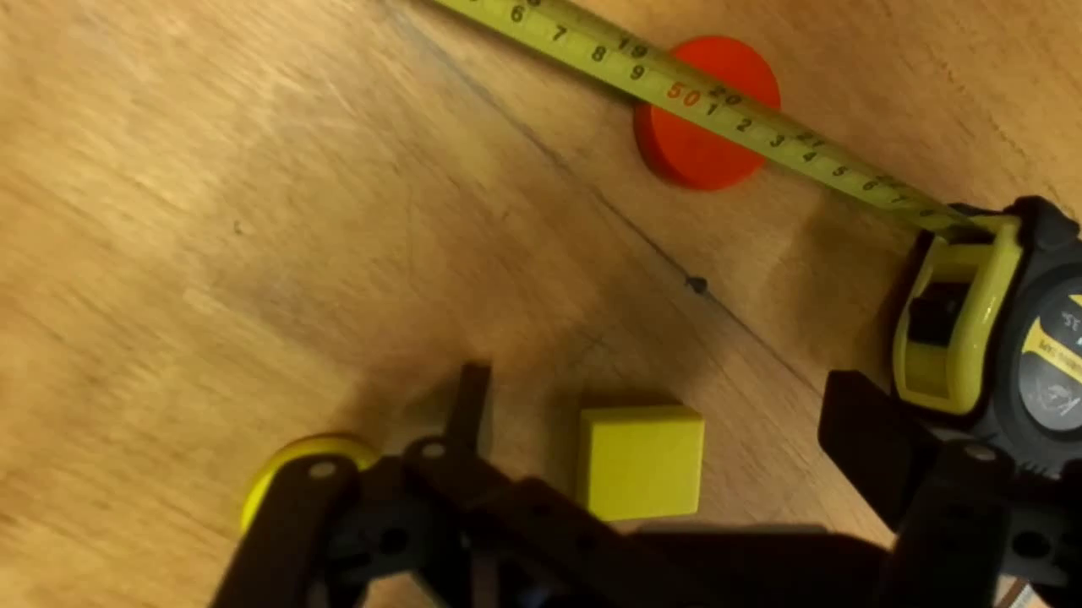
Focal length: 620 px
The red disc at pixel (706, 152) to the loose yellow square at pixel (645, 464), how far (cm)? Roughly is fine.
Around 8 cm
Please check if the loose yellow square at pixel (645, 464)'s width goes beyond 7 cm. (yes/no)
No
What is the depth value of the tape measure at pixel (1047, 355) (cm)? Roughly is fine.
Around 16 cm
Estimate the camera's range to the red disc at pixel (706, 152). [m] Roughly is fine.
Around 0.15 m
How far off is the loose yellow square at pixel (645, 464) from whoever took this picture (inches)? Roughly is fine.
Around 6 in
